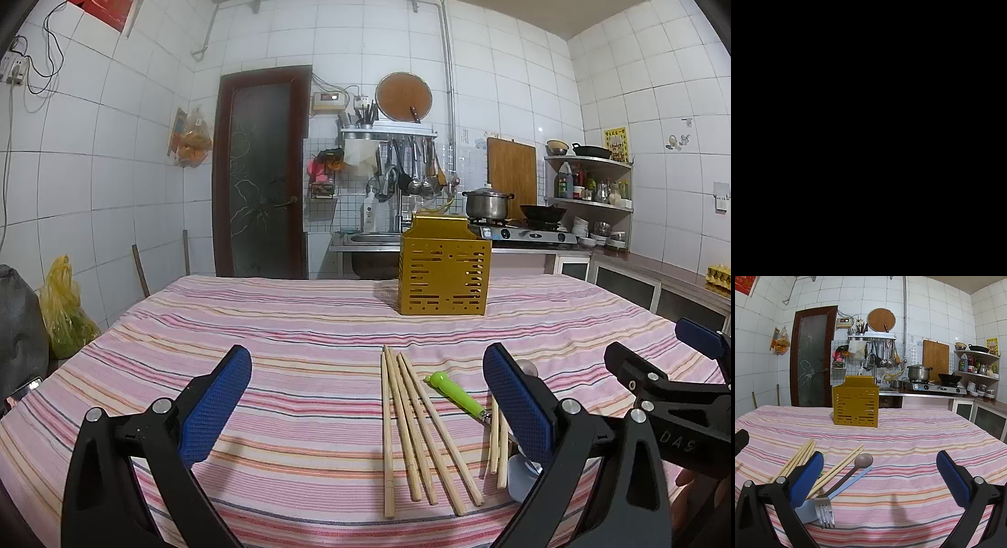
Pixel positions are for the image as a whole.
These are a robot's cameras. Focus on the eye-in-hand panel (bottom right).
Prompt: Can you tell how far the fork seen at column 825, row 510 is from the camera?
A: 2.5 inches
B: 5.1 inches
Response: B

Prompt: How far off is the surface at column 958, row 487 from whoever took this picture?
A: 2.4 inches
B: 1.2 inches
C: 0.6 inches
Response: A

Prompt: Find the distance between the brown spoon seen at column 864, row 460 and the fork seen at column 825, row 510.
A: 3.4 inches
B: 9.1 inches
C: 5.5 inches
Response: C

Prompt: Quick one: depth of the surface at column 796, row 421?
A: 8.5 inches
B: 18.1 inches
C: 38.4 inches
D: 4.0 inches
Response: B

